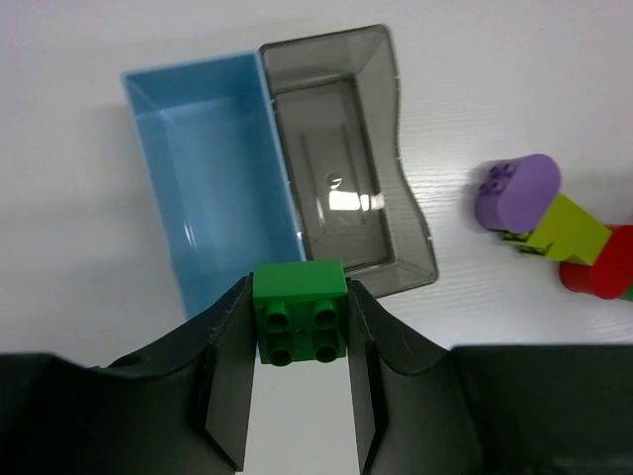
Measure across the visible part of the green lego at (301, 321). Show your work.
Physical size ≈ 3.5 cm
Opposite edges: (297, 262), (305, 359)
Size in pixels = sqrt((305 - 297)^2 + (359 - 262)^2) = 97 px
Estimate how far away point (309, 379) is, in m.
0.301
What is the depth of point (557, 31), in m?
0.314
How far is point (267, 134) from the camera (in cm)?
23.2
